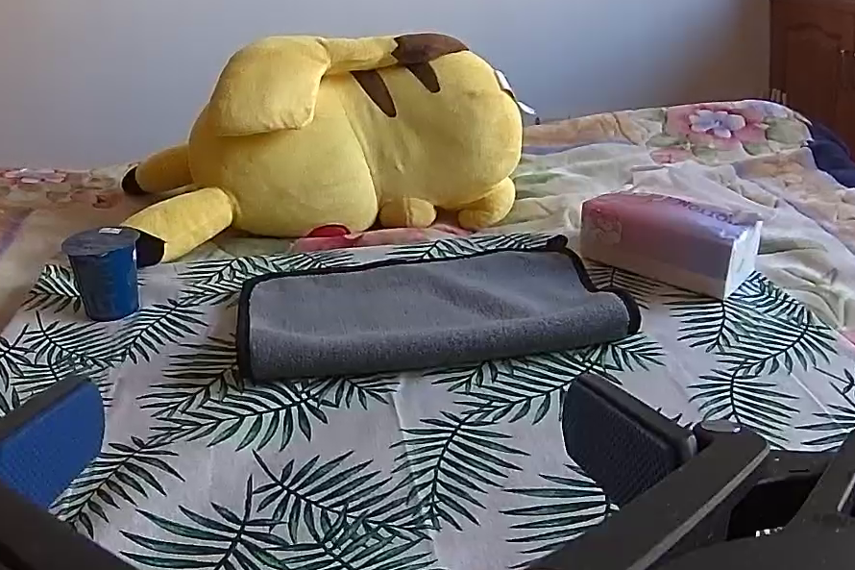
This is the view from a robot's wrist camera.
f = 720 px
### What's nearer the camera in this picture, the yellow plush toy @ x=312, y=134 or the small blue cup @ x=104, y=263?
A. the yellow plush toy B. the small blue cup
B

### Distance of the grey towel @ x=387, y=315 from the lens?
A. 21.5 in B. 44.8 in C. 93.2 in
A

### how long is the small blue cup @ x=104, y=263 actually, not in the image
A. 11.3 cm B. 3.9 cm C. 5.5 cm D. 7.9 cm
D

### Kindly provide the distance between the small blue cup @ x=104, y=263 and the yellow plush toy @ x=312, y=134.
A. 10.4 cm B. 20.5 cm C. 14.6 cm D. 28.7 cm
D

